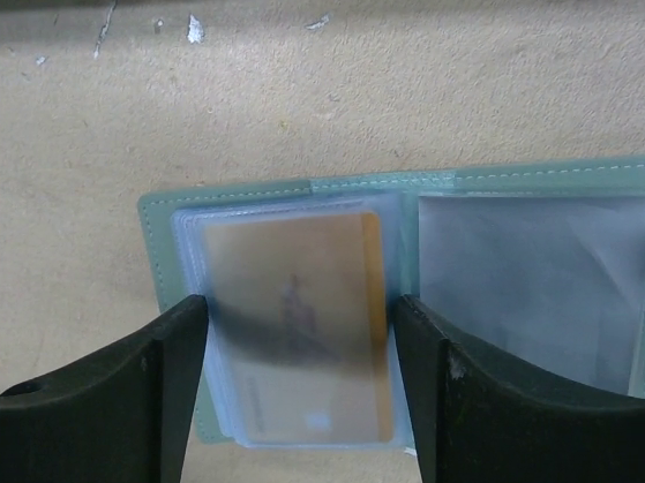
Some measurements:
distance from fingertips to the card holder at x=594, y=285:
9 cm
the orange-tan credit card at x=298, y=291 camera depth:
15 cm
